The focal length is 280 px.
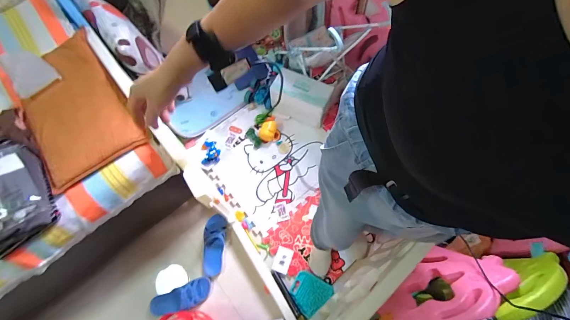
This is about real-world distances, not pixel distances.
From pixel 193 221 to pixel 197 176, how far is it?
0.721ft

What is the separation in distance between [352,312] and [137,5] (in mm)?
1943

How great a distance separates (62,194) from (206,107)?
0.843m

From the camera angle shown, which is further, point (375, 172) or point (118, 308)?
point (118, 308)

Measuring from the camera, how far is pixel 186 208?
132.1 centimetres

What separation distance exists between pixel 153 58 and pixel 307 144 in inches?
32.23

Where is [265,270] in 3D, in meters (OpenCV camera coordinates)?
(-0.086, 0.495, 1.247)

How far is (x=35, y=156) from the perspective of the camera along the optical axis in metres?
0.877

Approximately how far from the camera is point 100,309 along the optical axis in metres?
1.284

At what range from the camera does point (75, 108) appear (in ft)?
3.086

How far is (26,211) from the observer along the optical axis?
77.3 centimetres

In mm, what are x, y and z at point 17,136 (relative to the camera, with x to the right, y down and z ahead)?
(-882, -78, 923)

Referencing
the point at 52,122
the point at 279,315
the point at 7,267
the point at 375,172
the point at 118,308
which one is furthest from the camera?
the point at 118,308

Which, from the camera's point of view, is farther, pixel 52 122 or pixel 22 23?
pixel 22 23

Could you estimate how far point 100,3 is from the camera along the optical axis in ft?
4.028

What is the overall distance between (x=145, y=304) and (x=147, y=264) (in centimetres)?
21.4

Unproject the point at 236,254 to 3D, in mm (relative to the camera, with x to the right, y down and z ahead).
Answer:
(-224, 435, 1285)

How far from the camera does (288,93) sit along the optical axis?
1.308m

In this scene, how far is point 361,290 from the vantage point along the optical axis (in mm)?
866

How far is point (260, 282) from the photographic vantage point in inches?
48.72

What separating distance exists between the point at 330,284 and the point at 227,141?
847 mm

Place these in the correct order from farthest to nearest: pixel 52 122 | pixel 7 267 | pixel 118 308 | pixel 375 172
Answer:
pixel 118 308 → pixel 52 122 → pixel 7 267 → pixel 375 172

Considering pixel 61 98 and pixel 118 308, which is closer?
pixel 61 98
